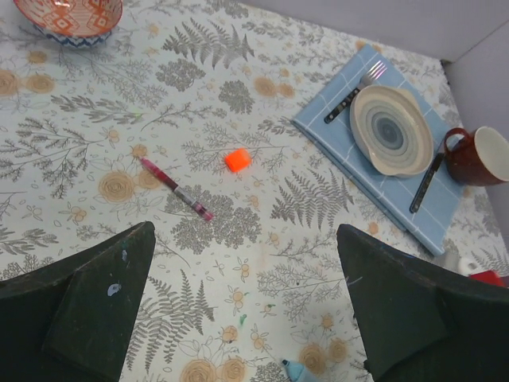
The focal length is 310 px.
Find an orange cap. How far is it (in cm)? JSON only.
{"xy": [237, 161], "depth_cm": 43.4}
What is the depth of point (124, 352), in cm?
11.7
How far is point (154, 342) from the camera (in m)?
0.334
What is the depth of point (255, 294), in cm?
39.3
